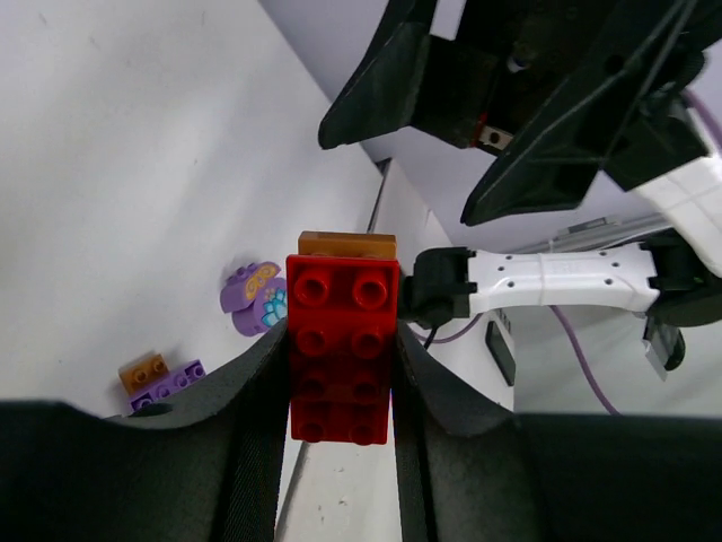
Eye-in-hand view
1. Pixel (561,408) — depth, in centimeters? Round it.
150 cm
2. Camera-to-pixel (637,324) range, in centimeters? Round it.
113 cm
3. What is the distance between the camera and pixel (504,360), in centimeters? Round it.
101 cm
4. Pixel (40,31) is less than 60 cm from camera, true?
Yes
5. Can you tell how far pixel (216,509) is from the camera, in centimeters? Round it.
7 cm
6. What's the range from the camera to pixel (87,106), in centimeters? Round it.
35 cm
7. How far does pixel (73,360) lie from the point of view of this shot, in centimeters? Round it.
30 cm
